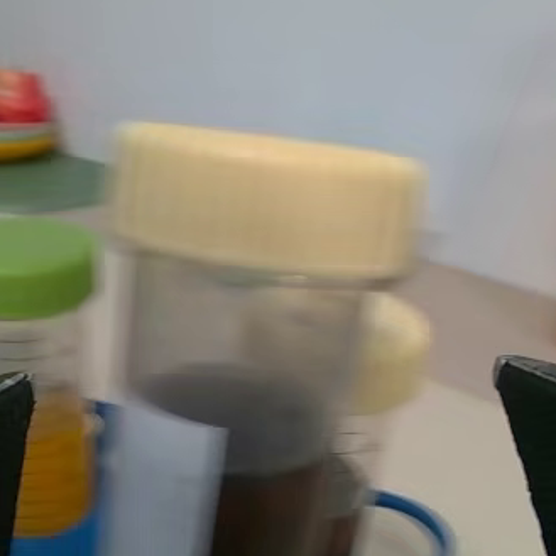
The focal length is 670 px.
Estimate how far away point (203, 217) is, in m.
0.074
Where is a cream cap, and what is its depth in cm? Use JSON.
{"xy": [210, 195], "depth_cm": 7.3}
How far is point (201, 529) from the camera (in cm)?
8.7
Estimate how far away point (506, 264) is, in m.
0.493
